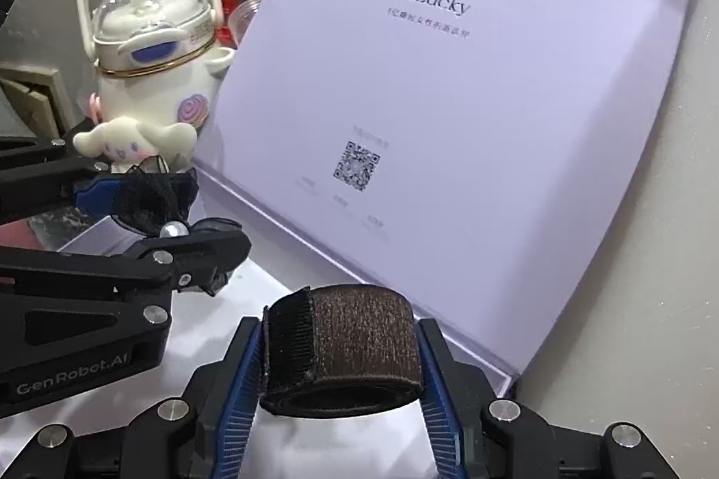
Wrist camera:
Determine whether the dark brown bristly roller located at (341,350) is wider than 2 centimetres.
yes

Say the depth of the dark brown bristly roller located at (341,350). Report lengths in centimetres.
9.1 centimetres

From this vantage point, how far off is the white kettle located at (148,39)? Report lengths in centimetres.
19.6 centimetres

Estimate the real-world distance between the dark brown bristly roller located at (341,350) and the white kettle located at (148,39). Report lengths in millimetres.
193 millimetres

